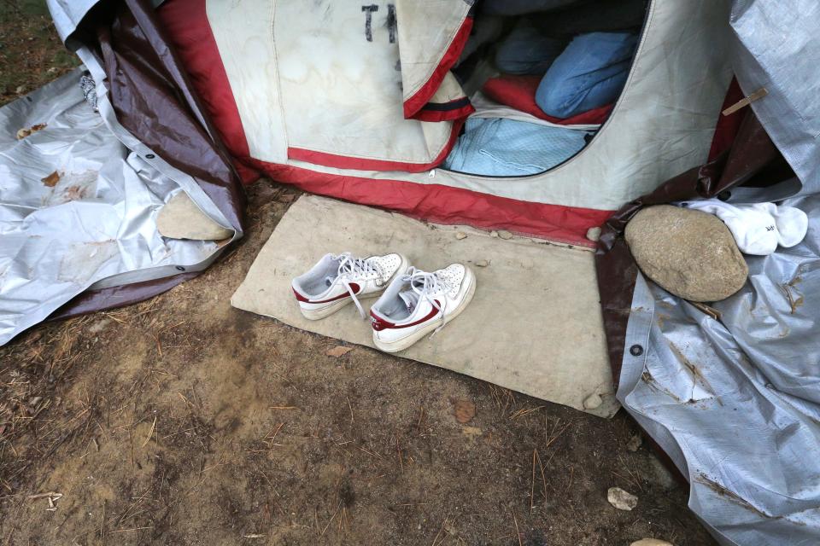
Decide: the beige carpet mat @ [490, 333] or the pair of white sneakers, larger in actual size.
the beige carpet mat
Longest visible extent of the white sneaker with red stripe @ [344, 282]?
0.9ft
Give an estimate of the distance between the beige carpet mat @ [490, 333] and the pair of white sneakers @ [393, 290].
0.8ft
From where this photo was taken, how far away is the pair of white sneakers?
3.9ft
